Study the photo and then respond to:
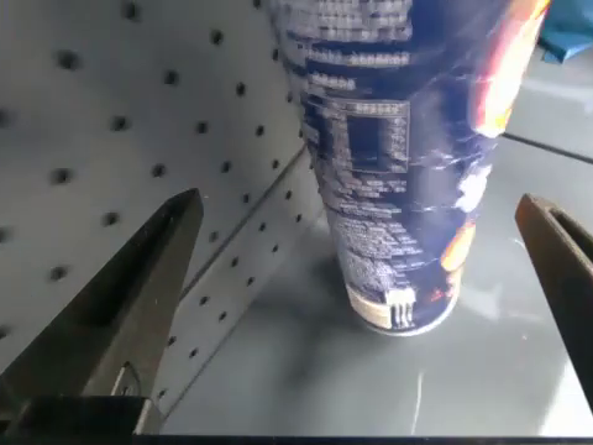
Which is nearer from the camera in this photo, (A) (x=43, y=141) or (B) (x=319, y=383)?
(A) (x=43, y=141)

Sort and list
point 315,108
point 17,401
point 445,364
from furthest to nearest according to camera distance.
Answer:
point 445,364 → point 315,108 → point 17,401

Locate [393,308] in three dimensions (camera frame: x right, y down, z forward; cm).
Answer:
(4.4, 3.9, 17.9)

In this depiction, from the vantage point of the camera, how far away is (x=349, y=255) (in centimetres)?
16.2

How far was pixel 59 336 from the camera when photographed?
78mm

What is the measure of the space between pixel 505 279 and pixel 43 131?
21.7cm

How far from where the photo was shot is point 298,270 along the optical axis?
24.7cm

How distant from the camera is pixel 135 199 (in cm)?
15.7

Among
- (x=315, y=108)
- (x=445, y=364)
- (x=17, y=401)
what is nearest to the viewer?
(x=17, y=401)

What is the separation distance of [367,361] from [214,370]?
8.5 centimetres

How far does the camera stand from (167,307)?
102mm

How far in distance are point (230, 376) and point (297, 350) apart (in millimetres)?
39

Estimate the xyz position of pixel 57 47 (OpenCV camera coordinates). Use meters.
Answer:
(-0.066, -0.049, 0.117)

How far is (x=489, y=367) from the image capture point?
0.192 metres

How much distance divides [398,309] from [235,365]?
0.329ft

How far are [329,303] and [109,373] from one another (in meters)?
0.165

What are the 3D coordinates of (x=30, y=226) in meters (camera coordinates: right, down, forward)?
(-0.083, 0.001, 0.131)

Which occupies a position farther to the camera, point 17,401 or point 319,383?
point 319,383

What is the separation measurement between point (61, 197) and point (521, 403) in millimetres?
208

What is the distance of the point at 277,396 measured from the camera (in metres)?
0.211

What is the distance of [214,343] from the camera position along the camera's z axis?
0.230 m

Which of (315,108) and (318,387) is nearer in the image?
(315,108)

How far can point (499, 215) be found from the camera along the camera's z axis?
0.233 m
